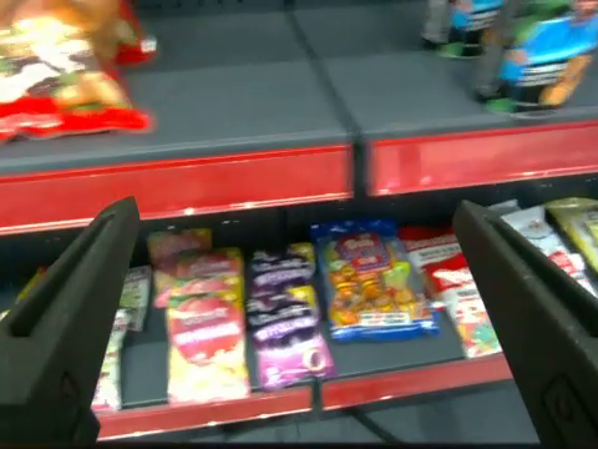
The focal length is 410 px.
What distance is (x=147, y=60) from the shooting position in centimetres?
40.6

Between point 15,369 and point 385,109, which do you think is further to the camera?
point 385,109

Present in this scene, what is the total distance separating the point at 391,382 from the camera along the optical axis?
624mm

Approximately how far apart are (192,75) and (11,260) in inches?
21.80

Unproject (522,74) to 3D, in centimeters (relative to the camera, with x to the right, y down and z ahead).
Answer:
(16.2, -10.9, 31.6)

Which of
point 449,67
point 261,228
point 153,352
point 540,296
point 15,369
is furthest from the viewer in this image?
point 261,228

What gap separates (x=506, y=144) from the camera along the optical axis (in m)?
0.328

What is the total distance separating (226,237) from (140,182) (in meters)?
0.476

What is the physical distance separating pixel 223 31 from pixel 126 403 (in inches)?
20.05

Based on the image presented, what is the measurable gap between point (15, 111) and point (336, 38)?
319 mm

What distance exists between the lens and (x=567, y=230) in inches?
32.99

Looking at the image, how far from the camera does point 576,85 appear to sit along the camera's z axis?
1.221 feet

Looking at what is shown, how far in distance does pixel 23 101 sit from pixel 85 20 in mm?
75

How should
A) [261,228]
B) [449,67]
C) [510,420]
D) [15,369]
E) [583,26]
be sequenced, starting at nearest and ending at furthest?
[15,369], [583,26], [449,67], [261,228], [510,420]

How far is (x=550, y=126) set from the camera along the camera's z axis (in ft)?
1.081

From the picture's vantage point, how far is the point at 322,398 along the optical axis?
1.990 feet

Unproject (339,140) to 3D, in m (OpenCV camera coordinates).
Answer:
(0.028, -0.061, 0.309)

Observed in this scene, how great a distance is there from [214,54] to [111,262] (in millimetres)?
369

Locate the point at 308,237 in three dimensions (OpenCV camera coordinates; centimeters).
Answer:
(1.4, 2.6, 76.8)

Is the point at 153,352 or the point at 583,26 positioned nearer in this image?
the point at 583,26

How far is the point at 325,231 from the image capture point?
755 mm

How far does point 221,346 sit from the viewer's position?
0.608 m

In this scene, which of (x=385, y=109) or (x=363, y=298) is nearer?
(x=385, y=109)
